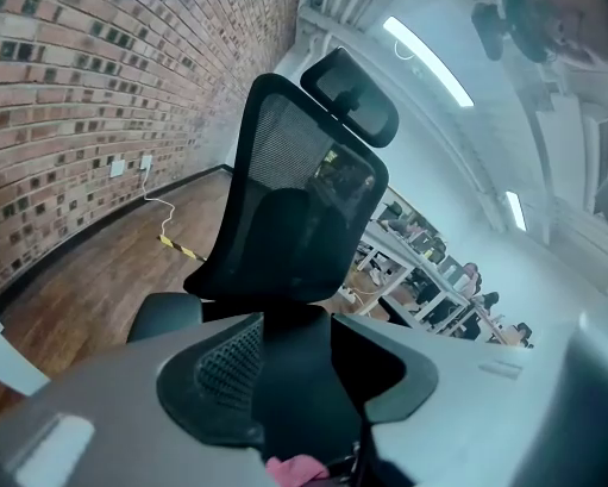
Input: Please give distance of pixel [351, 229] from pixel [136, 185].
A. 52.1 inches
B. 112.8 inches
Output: A
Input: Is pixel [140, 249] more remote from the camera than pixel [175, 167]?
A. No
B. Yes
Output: A
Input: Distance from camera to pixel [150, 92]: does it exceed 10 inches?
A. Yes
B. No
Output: A
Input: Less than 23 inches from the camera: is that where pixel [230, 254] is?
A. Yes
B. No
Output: A
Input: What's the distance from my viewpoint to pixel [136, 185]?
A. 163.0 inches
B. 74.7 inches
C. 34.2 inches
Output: C
